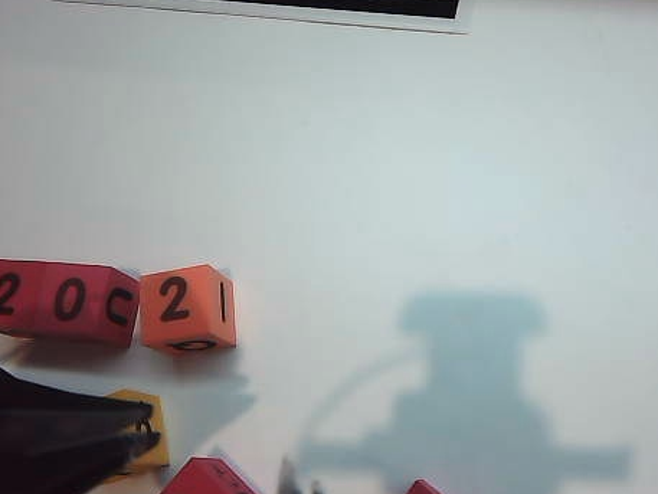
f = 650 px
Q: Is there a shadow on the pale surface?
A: Yes, there is.
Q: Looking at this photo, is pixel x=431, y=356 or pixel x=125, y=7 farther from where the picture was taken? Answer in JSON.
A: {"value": "pixel x=125, y=7"}
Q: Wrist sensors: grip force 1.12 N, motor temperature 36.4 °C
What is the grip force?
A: The grip force is 1.12 N.
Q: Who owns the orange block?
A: I can't tell from the photo who owns it.
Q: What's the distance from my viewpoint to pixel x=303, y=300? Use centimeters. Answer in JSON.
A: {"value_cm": 49.7}
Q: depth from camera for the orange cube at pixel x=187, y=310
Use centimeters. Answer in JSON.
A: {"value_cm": 45.9}
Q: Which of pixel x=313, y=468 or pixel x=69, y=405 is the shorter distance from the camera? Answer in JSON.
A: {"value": "pixel x=69, y=405"}
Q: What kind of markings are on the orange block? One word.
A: Numbers
